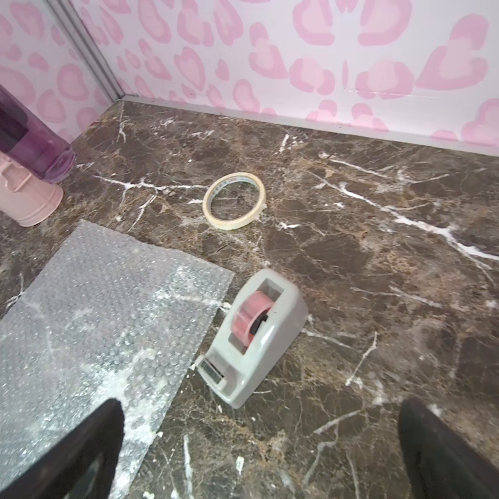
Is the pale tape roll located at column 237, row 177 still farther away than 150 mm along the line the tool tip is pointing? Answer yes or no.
Yes.
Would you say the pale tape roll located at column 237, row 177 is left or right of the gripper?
Left.
